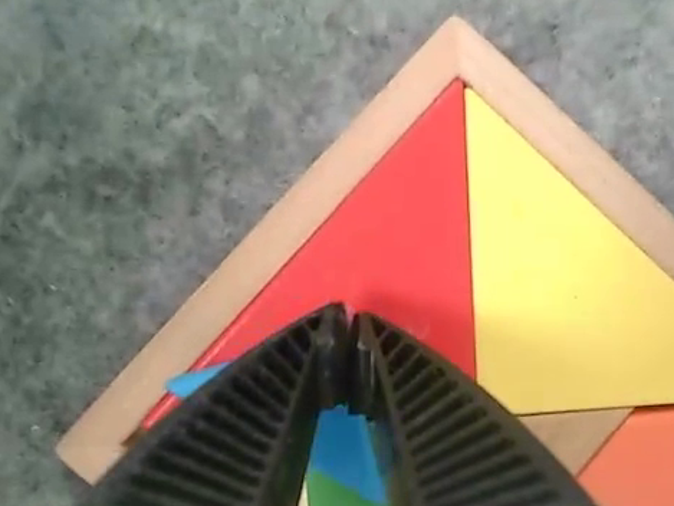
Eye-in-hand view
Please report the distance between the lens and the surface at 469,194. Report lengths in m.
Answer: ~0.133 m
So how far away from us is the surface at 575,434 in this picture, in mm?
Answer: ~136 mm
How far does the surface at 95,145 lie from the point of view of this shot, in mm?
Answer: ~142 mm
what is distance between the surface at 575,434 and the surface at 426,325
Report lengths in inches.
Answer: ~1.6 in
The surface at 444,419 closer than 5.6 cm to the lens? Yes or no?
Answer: no
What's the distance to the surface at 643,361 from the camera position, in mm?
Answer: ~134 mm
